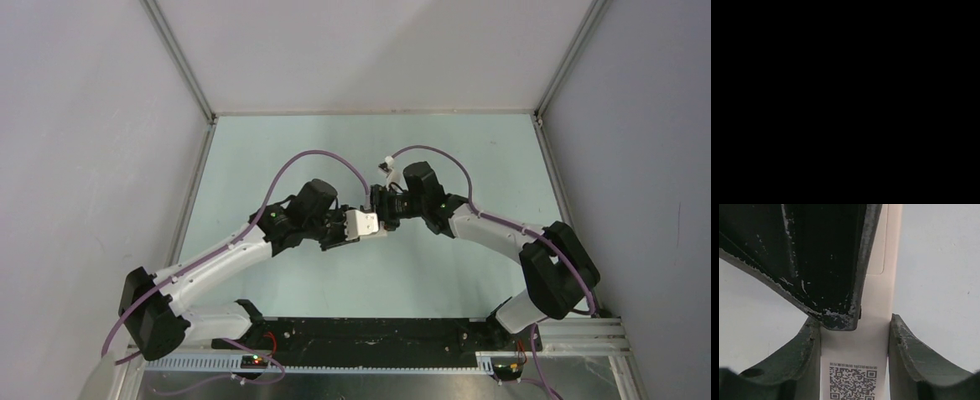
### How far into the scene is the QR label located at (x=853, y=379), counting from the camera, in metres? Digits only.
0.148

### How far into the scene is pixel (x=930, y=286), counting from the camera, in metres? Digits only.
0.272

### What's the length of the vector from pixel (x=849, y=236) to the QR label located at (x=853, y=379), in metres? Digits only.
0.091

### What is the direct line distance between pixel (x=847, y=214) and pixel (x=930, y=286), in metres? Digits only.
0.214

### What distance separates pixel (x=913, y=258) from the camera, in metres? Digits only.
0.272

### How far is pixel (x=959, y=219) from me, looking through this camera, in metres? Digits only.
0.252

